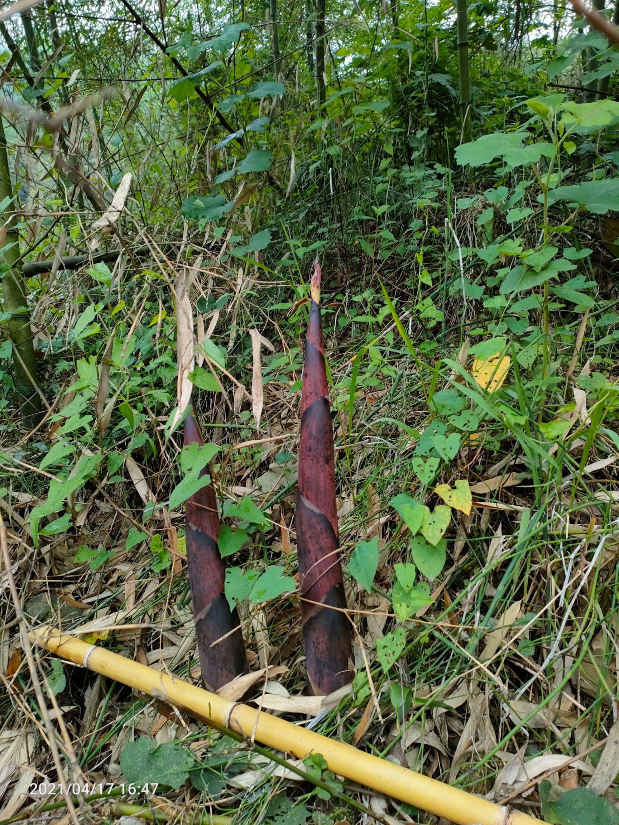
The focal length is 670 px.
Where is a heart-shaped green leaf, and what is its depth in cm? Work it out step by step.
Pixel: (365, 563)
Opposite edges: (362, 585), (375, 535)
Size in pixels = √((375 - 362)² + (585 - 535)²) = 52 px
Actual size ≈ 5.4 cm
Depth = focal length · actual size / size in pixels = 670 · 5.4 / 52 = 69.6 cm
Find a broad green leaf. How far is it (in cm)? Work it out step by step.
Pixel: (503, 150)
Opposite edges: (455, 152), (554, 148)
Size in pixels = √((554 - 455)² + (152 - 148)²) = 99 px
Actual size ≈ 12.0 cm
Depth = focal length · actual size / size in pixels = 670 · 12.0 / 99 = 81.2 cm
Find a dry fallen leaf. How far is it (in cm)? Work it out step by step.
Pixel: (183, 348)
Opposite edges: (172, 430), (198, 261)
Size in pixels = √((198 - 172)² + (430 - 261)²) = 171 px
Actual size ≈ 19.4 cm
Depth = focal length · actual size / size in pixels = 670 · 19.4 / 171 = 76.0 cm
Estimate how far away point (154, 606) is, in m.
0.93
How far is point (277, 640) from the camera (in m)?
0.82
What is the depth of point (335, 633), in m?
0.73
